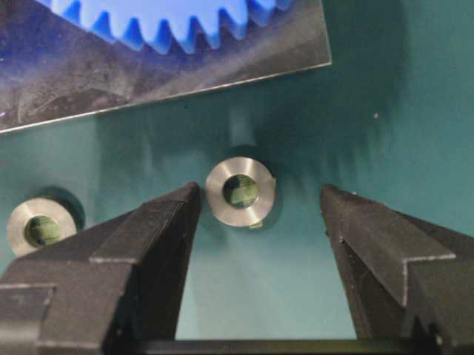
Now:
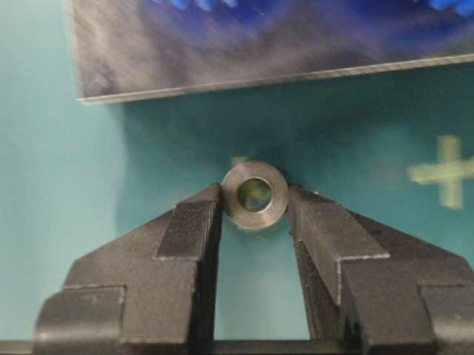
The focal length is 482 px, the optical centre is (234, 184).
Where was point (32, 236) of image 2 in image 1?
out of view
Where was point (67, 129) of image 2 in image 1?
out of view
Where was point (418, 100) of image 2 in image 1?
[215, 119]
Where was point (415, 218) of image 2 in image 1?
[230, 236]
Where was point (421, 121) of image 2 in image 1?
[221, 140]
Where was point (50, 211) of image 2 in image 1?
out of view
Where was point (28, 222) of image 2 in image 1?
out of view
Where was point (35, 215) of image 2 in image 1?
out of view
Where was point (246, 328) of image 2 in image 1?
out of view
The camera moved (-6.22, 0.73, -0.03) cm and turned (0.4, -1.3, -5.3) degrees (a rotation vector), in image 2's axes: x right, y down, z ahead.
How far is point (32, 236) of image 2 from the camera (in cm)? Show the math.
Match in image 1: out of view, so can't triangulate
Depth ≈ 17.2 cm
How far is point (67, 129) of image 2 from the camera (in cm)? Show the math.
Match in image 1: out of view, so can't triangulate
Depth ≈ 16.5 cm
